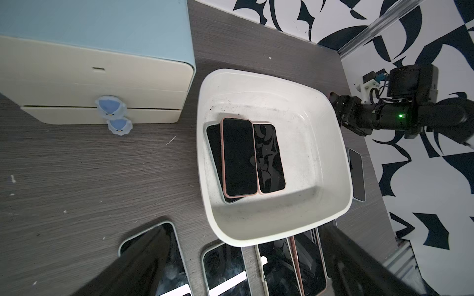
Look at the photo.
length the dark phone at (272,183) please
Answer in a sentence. Measured along its longest side, the dark phone at (272,183) is about 0.145 meters.
